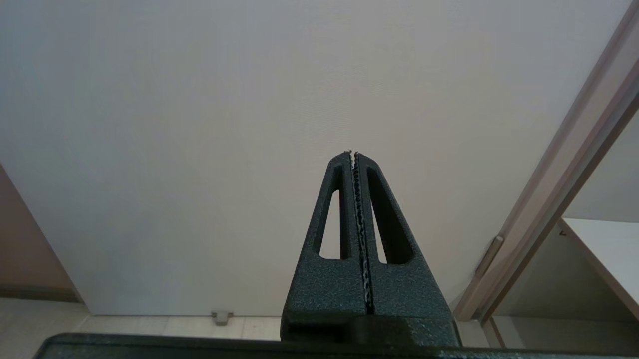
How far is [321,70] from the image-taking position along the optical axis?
0.444 m

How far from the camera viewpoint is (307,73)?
0.447 metres

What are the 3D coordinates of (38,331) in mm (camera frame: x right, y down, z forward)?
(-666, 354, 754)

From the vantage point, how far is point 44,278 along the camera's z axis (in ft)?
2.589

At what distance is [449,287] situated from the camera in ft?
2.453

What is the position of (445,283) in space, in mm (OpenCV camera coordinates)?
(286, 236, 740)

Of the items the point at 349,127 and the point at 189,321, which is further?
the point at 189,321

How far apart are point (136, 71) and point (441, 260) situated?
2.145 feet

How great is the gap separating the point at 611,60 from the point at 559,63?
62 mm

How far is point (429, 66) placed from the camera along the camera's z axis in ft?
1.453

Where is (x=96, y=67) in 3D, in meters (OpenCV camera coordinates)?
(-0.309, -0.157, 0.438)

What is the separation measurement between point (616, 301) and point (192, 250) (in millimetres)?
948

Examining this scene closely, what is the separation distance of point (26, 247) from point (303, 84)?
75.5 cm

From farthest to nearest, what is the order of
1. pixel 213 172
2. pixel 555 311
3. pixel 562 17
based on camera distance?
pixel 555 311 → pixel 213 172 → pixel 562 17

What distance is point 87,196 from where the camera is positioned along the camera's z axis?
0.569m

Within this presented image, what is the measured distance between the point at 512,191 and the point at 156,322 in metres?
0.843

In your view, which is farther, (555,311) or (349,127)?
(555,311)

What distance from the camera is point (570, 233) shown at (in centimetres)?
56.9

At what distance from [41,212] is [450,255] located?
80.2 centimetres

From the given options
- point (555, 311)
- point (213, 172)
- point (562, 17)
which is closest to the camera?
point (562, 17)

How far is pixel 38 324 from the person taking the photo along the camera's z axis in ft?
2.519

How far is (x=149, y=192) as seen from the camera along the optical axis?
566 mm

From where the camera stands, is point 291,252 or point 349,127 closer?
point 349,127
